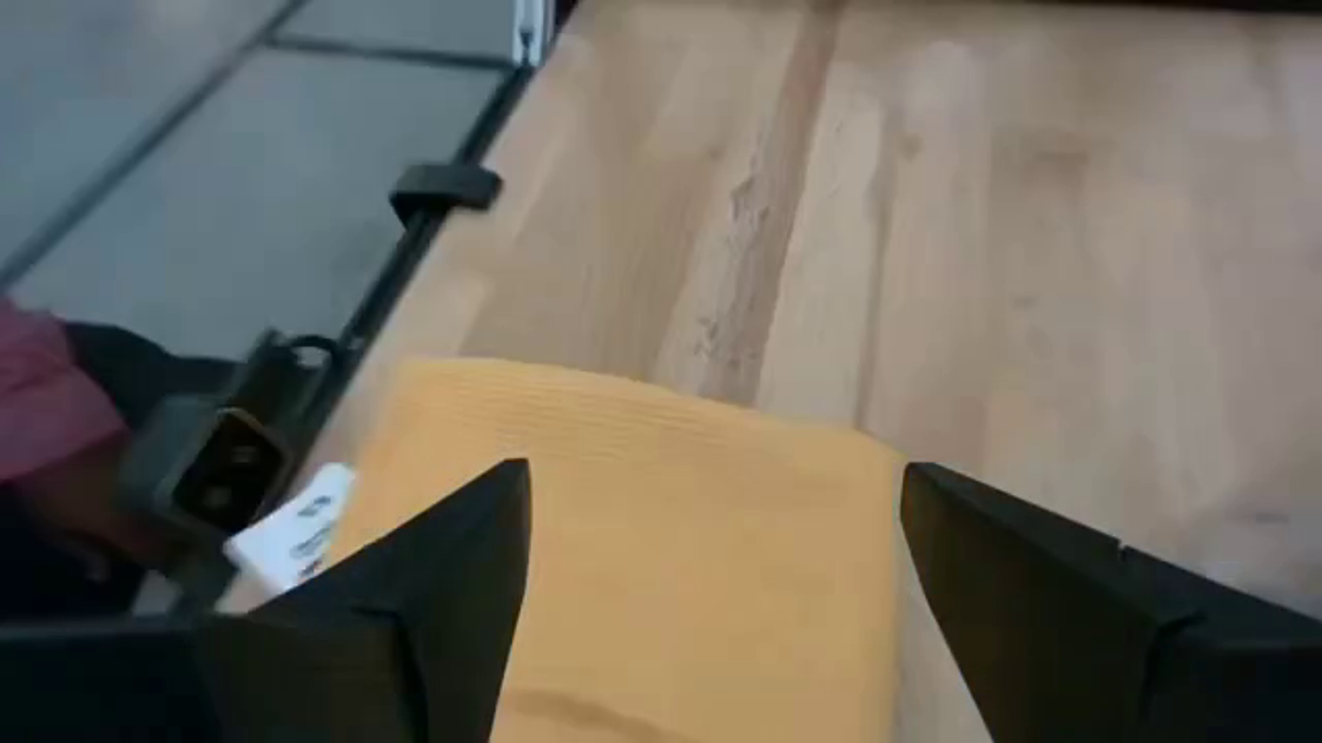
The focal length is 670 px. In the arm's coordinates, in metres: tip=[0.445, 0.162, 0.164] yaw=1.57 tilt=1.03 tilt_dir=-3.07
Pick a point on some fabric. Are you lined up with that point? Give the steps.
Fabric: pixel (709, 618)
Spot straight below the gripper: (746, 685)
Error right in the image: about -0.011 m
Error up in the image: about 0.021 m
Image right, in the arm's axes = (cos(yaw), sin(yaw)) = (cos(1.57), sin(1.57)) = (0.001, 1.000)
Image up, in the arm's axes = (-sin(yaw), cos(yaw)) = (-1.000, 0.001)
Move = error right * image right + error up * image up = -0.011 * (0.001, 1.000) + 0.021 * (-1.000, 0.001) = (-0.021, -0.011) m
Goal = tip + move = (0.445, 0.162) + (-0.021, -0.011) = (0.424, 0.151) m
Distance to move = sqrt((-0.021)^2 + (-0.011)^2) = 0.024 m
Lined up (within 0.02 m)? 0.024 >= 0.02, so no
